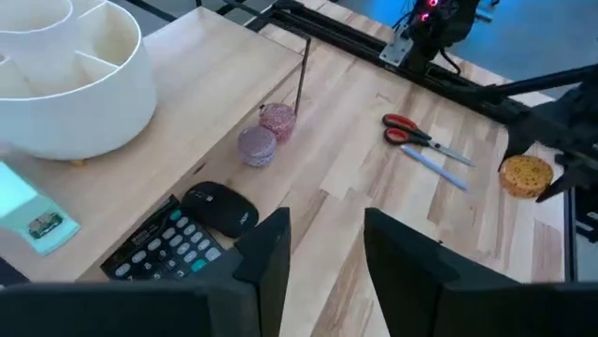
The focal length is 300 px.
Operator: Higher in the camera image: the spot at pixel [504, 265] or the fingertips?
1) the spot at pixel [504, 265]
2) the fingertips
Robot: 2
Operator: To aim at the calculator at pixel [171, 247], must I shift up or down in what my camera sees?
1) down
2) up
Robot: 1
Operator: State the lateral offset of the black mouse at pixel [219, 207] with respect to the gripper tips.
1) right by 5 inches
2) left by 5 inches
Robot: 2
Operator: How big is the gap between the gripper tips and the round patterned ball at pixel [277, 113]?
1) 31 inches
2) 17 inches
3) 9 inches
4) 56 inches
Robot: 2
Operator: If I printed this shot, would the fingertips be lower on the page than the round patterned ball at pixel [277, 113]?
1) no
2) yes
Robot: 2
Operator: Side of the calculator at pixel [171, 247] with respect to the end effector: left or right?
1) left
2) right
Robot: 1
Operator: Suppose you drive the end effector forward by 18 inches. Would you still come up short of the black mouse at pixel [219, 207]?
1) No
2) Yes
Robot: 1
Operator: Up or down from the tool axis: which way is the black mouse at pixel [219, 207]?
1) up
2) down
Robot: 2
